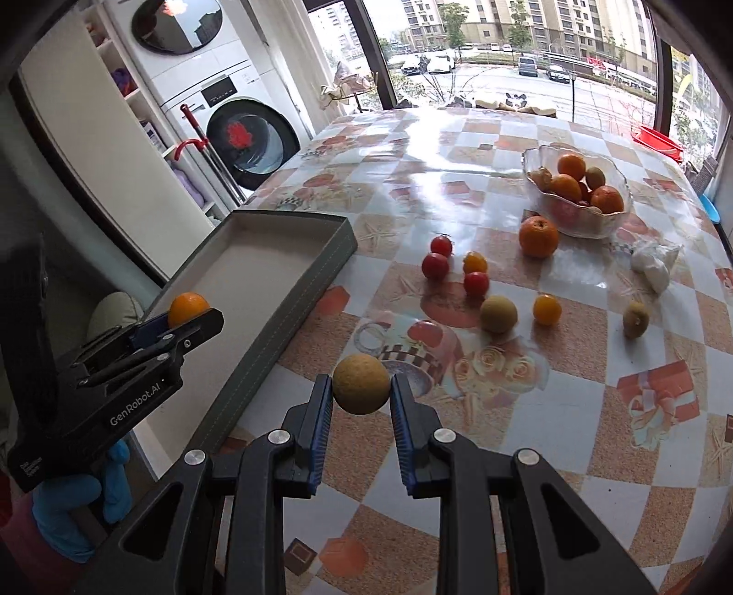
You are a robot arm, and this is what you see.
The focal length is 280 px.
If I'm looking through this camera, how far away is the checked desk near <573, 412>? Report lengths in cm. 13.4 cm
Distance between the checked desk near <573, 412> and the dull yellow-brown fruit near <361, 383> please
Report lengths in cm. 14.5 cm
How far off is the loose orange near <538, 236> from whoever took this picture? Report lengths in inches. 7.4 in
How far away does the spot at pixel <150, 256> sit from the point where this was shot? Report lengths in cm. 72.5 cm
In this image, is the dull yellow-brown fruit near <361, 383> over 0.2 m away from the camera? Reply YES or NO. NO
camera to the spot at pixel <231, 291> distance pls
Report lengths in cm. 29.9 cm
